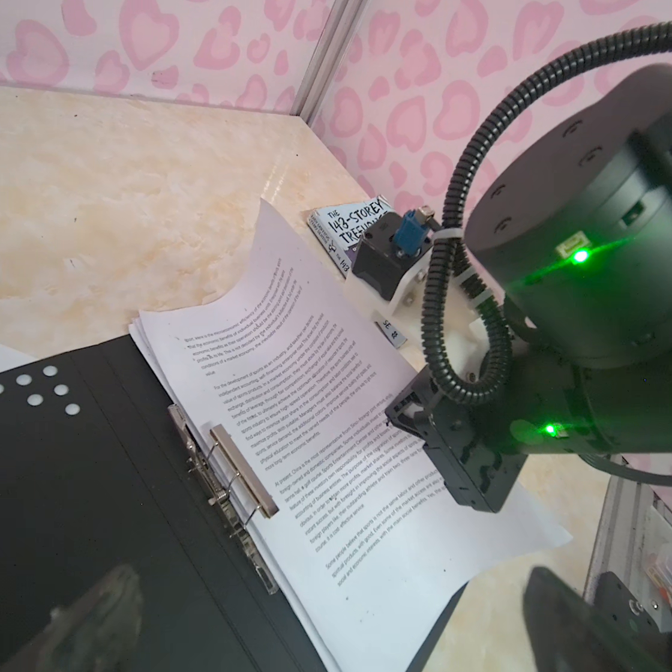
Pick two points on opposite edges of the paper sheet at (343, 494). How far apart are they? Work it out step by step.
Actual size ≈ 30.9 cm
Opposite edges: (177, 310), (444, 605)
Apparent size = sqrt((444 - 177)^2 + (605 - 310)^2) = 398 px
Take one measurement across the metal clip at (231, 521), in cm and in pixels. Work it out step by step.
Actual size ≈ 13.6 cm
Opposite edges: (168, 410), (273, 594)
Apparent size = sqrt((273 - 168)^2 + (594 - 410)^2) = 212 px
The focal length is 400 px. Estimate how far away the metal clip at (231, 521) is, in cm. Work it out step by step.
Distance = focal length * actual size / apparent size = 400 * 13.6 / 212 = 25.7 cm
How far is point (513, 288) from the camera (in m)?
0.14
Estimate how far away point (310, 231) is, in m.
0.51
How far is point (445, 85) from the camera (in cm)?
58.8
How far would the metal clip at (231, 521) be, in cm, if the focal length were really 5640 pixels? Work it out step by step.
Distance = focal length * actual size / apparent size = 5640 * 13.6 / 212 = 361.8 cm
